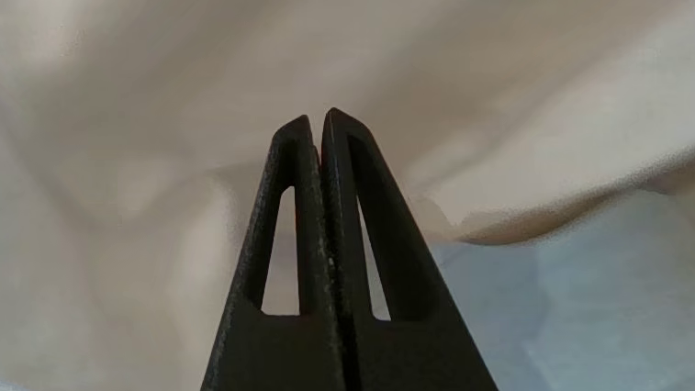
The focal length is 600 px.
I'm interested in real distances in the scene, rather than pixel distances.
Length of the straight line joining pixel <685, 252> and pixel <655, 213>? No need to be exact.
about 4 centimetres

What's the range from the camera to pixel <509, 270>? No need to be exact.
about 63 centimetres

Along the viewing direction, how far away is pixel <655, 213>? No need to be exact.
about 55 centimetres

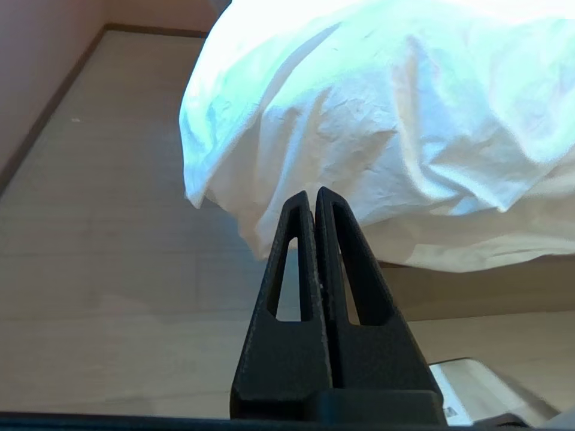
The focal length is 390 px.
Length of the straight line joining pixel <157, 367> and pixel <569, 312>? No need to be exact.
about 104 centimetres

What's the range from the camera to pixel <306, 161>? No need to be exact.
about 49 centimetres

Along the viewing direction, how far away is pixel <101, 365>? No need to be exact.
about 78 centimetres

